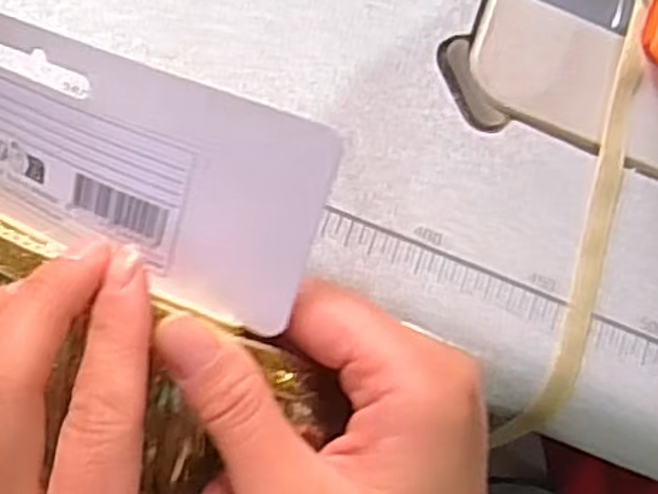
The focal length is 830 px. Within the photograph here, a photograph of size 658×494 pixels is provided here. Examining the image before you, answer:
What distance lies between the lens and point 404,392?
192 millimetres

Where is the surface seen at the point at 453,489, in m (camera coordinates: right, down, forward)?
(0.028, 0.056, 0.195)

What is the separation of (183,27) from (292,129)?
164mm

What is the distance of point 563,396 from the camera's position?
34.8cm

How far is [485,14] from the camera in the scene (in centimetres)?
37.0

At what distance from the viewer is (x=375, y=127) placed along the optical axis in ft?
1.14

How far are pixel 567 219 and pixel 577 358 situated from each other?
0.188 ft

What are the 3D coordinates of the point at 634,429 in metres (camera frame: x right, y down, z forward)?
(0.123, 0.075, 0.355)

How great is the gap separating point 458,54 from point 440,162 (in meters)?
0.05

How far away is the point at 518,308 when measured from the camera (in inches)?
13.69

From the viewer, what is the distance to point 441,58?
0.36 m

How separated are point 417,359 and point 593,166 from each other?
0.655 feet

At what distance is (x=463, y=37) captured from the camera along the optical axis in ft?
1.20

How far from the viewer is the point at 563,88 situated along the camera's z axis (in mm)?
372

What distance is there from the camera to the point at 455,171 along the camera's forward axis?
35.2 cm

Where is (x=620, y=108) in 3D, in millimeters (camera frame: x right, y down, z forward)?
(121, -58, 373)
